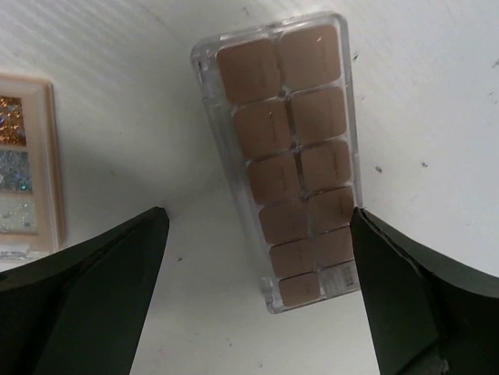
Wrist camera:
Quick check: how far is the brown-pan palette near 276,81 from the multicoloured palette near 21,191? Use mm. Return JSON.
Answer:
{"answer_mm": 100}
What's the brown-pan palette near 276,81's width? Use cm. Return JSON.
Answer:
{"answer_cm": 5.5}
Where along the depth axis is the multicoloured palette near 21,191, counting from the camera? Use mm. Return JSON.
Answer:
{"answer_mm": 128}
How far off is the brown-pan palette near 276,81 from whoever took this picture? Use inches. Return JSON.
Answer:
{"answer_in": 4.7}
